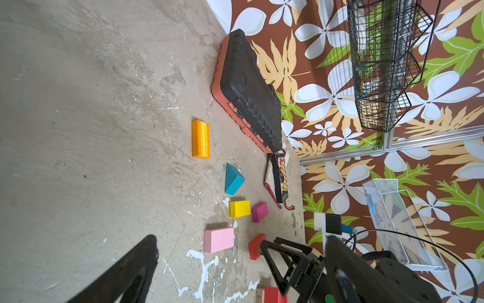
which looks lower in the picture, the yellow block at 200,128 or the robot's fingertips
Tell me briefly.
The robot's fingertips are lower in the picture.

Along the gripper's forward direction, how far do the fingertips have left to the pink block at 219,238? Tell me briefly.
4.8 inches forward.

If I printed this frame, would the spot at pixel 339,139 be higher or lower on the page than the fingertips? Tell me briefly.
The spot at pixel 339,139 is higher in the frame.

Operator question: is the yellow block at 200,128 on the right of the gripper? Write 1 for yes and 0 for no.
0

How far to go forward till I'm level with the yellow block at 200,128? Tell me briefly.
Roughly 8.2 inches ahead of the tips.

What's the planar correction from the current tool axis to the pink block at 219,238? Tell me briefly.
It's 1.3 inches left and 6.0 inches down.

